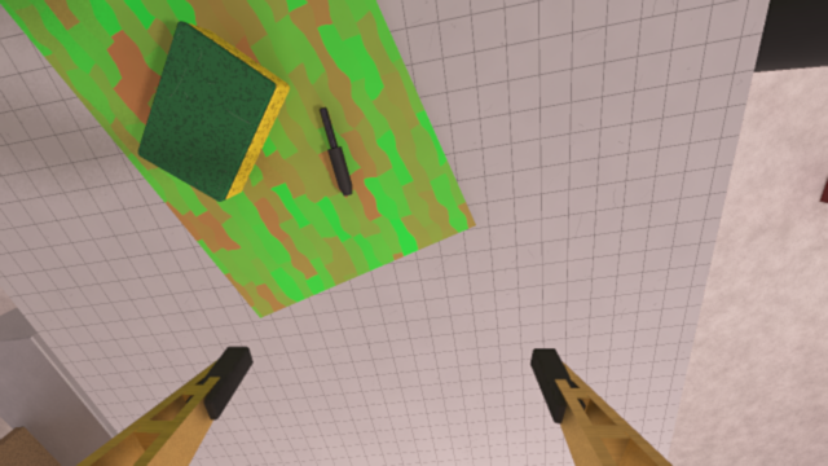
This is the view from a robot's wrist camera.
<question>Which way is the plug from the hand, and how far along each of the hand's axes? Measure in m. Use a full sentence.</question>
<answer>The move that takes the tool tip to the plug, in its own frame, is 0.055m left, 0.035m up and 0.165m forward.</answer>
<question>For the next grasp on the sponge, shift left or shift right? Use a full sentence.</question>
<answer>To center on the sponge, the arm must translate left.</answer>
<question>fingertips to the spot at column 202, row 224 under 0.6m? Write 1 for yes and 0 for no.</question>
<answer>1</answer>
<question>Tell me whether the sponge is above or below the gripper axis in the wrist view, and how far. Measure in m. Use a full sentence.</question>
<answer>Aligning the fingers with the sponge, as seen in the wrist camera, takes a vertical move of 0.067m up.</answer>
